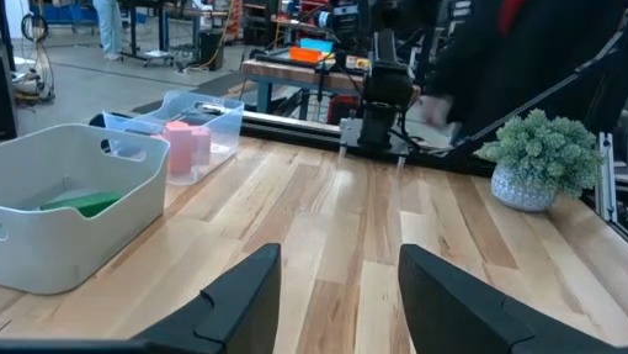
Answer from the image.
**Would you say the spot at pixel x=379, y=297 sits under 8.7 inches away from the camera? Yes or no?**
no

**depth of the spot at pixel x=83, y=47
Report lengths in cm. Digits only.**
533.7

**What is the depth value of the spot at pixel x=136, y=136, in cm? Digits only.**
46.3

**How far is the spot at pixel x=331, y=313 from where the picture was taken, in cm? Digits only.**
34.2

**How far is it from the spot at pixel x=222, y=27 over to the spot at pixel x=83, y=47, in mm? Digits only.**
2260

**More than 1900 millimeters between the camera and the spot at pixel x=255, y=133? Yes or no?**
no

